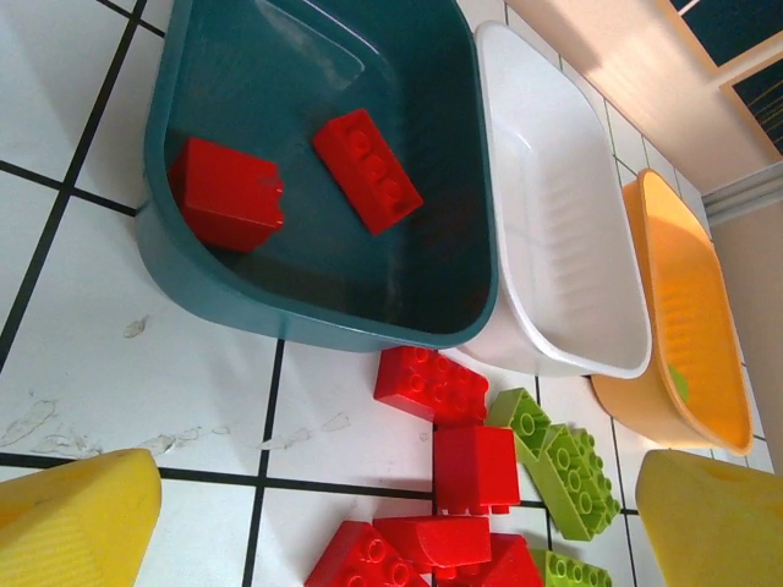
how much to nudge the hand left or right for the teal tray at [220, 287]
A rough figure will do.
For the teal tray at [220, 287]: 5 cm to the left.
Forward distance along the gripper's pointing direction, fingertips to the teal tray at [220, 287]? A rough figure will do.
7 cm from the fingertips.
